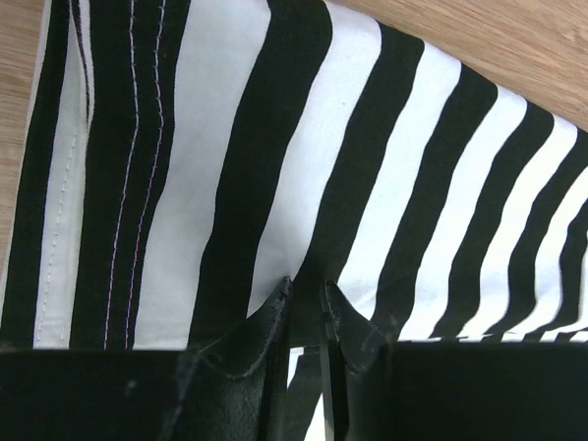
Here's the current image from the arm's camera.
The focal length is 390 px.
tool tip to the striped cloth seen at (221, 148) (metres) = 0.062
